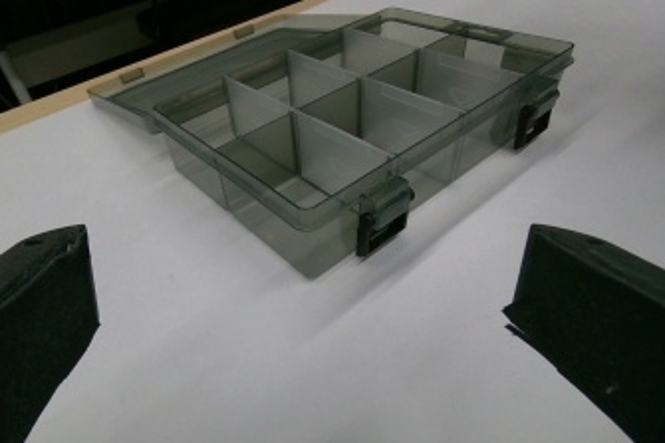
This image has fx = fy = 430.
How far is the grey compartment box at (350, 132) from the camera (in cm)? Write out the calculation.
Actual size ≈ 21.0 cm
Endpoints: (196, 185), (570, 57)
Size in the image = √((570 − 196)² + (185 − 57)²) = 395 px
Distance from the camera = focal length × actual size ÷ size in the image = 430 × 21.0 ÷ 395 = 22.9 cm
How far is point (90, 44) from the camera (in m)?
1.456
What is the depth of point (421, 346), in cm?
15.9
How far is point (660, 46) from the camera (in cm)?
31.0
